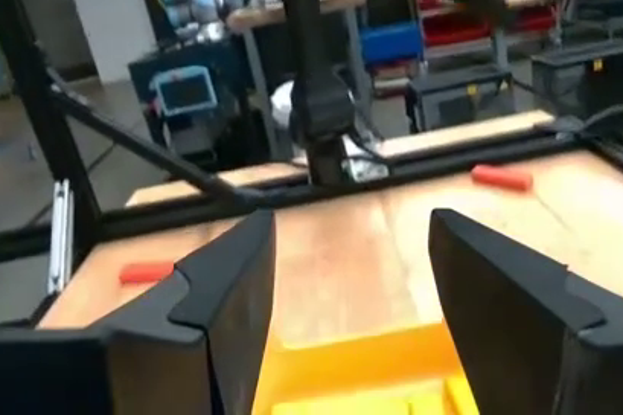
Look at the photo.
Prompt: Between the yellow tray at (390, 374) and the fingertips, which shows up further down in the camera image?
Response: The yellow tray at (390, 374).

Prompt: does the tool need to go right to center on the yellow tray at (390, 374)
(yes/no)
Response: Yes.

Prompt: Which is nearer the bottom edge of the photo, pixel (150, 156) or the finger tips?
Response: The finger tips.

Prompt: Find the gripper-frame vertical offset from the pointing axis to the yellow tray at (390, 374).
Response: Down: 239 mm.

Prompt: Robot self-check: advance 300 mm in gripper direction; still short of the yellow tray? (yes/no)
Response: No.

